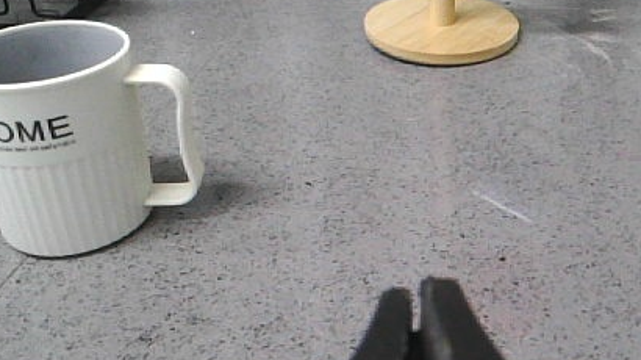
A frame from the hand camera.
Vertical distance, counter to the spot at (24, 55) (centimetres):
8.5
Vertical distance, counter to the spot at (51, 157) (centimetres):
5.8
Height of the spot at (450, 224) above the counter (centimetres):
0.0
